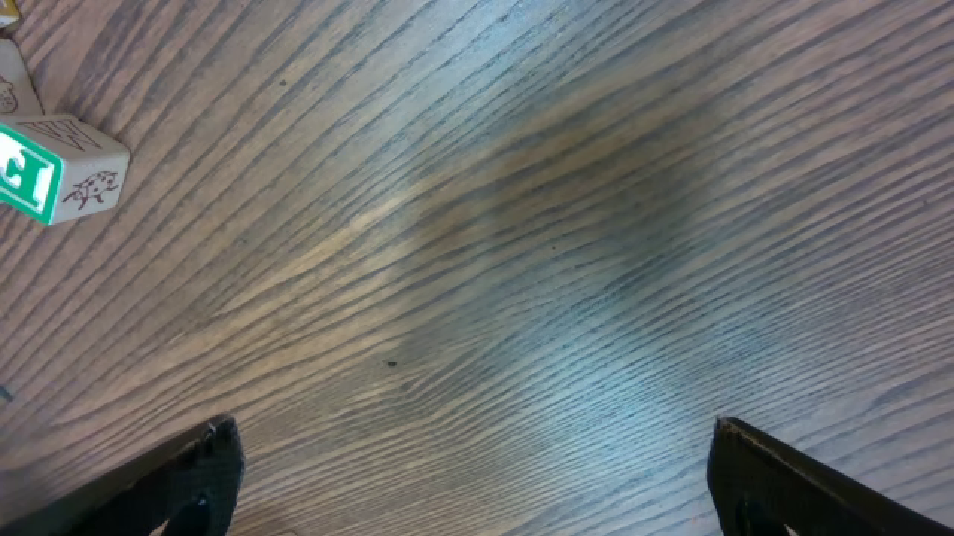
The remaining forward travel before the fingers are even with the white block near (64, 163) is 0.099m.
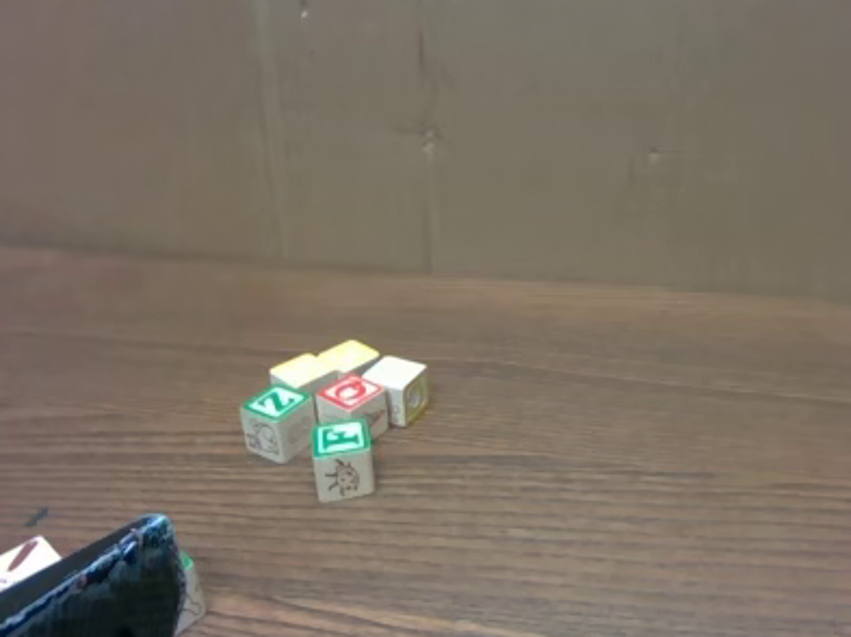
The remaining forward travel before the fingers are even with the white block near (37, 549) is 0.157m.
